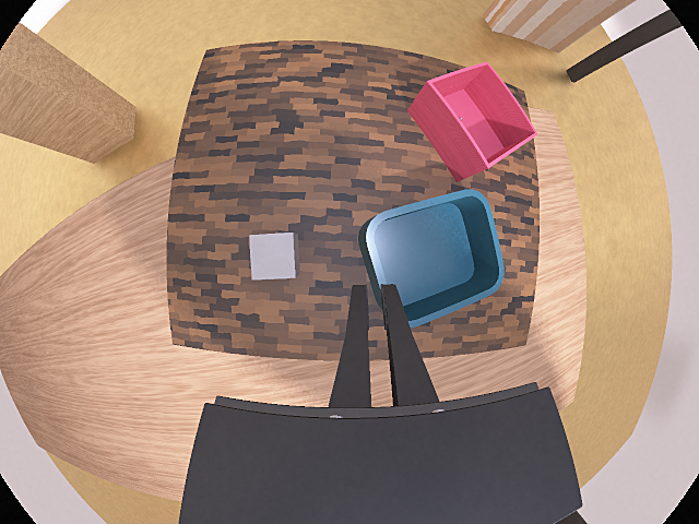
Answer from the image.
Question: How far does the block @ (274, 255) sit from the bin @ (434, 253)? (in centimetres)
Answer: 17.3

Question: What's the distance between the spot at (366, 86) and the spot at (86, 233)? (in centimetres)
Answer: 45.0

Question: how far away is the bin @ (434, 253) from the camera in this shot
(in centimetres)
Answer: 27.9

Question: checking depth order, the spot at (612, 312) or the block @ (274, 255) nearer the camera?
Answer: block @ (274, 255)

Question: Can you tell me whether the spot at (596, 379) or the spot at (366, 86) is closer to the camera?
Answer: spot at (366, 86)

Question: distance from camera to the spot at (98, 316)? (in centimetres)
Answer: 24.3

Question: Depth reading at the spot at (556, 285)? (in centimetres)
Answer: 30.8

